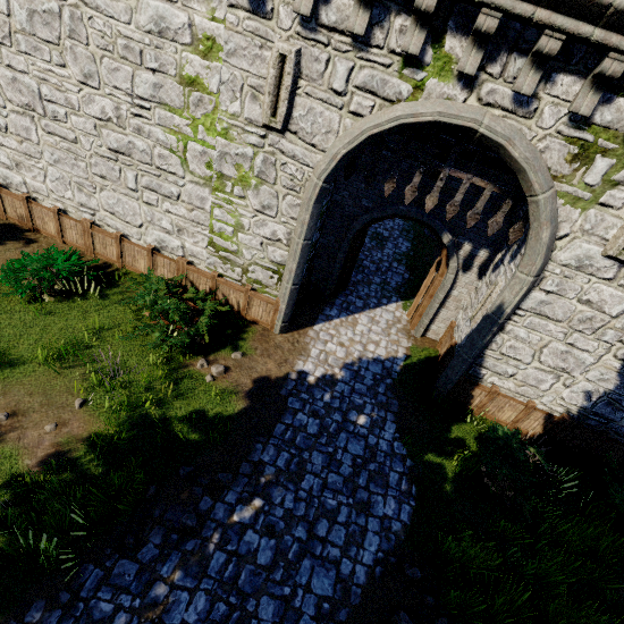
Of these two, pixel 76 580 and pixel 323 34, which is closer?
pixel 76 580

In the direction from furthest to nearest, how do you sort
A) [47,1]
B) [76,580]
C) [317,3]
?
[47,1] → [317,3] → [76,580]

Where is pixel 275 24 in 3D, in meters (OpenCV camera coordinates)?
(-0.66, -5.26, 6.72)

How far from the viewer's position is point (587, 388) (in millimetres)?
8804

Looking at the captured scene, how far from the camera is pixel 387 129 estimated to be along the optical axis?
6.89 m

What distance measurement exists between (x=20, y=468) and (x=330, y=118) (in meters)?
8.55

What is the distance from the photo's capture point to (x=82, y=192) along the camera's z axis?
33.7 ft

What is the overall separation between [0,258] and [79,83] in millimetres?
5184

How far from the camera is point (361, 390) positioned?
9727 mm

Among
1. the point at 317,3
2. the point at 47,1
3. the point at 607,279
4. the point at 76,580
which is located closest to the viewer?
the point at 76,580

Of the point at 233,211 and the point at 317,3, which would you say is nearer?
the point at 317,3

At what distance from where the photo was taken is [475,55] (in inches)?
234

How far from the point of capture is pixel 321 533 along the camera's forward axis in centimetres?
676

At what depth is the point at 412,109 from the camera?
6597mm

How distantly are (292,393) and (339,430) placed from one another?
149cm

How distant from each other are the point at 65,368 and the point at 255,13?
807 centimetres

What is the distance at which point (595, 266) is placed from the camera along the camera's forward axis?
7226mm

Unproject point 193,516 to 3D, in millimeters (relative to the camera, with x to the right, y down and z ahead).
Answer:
(-2050, 3560, 6347)

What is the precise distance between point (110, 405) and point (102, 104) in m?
6.86

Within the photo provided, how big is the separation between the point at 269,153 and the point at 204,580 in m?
8.11

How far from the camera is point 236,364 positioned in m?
9.36

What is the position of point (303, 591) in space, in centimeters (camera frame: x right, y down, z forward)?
(-13, 466, 601)
